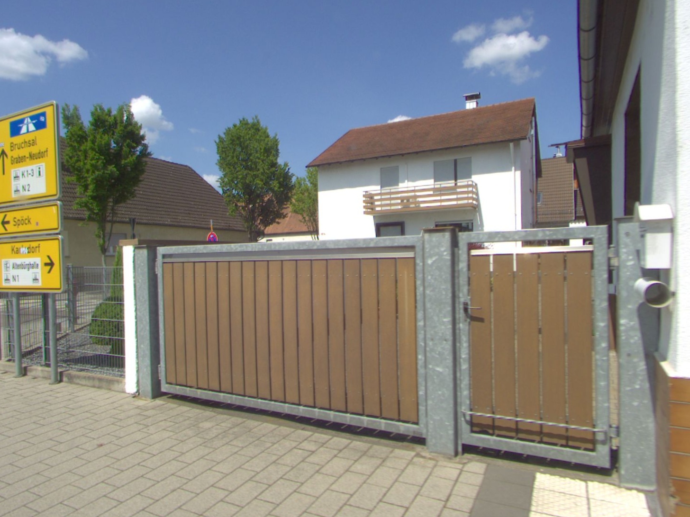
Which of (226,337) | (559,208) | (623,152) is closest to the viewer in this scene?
(226,337)

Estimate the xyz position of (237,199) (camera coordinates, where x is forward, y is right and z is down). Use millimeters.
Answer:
(33930, -7959, -4204)

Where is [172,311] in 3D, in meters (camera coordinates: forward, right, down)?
(4.77, -1.82, 0.54)

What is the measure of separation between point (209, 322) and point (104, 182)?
796 inches

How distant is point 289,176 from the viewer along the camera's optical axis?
3357cm

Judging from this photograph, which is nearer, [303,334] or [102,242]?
[303,334]

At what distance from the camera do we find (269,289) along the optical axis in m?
4.23

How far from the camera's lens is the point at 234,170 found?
3240cm

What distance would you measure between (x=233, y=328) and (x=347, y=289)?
4.13 feet

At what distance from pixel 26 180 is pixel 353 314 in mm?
4589

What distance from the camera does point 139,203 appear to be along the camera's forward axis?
28.9 m

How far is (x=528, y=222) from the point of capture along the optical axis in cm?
2414

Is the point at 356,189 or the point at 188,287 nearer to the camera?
the point at 188,287

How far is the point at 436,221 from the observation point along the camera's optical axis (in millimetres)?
22716

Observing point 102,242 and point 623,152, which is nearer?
point 623,152

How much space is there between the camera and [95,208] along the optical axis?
22129mm

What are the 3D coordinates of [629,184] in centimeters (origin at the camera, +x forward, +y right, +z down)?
(532, 307, -77)

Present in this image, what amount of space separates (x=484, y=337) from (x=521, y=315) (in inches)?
11.6

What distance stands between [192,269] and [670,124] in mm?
3972

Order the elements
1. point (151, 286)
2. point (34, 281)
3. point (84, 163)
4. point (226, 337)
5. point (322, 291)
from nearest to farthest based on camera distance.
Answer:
point (322, 291)
point (226, 337)
point (151, 286)
point (34, 281)
point (84, 163)

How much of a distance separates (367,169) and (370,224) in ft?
8.89

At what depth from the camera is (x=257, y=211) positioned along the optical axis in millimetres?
33935

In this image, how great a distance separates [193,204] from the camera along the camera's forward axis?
111ft
